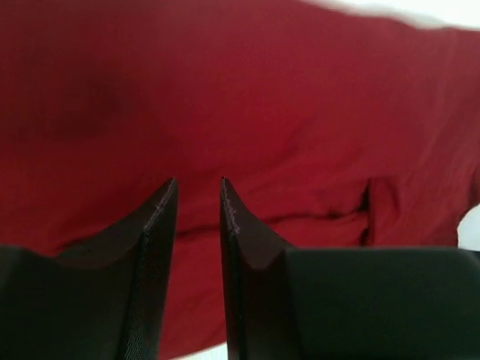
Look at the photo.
Operator: Is the wrinkled red cloth at <86, 76> at a distance of less than 100 mm from the tips of the gripper fingers? True or false?
Robot: True.
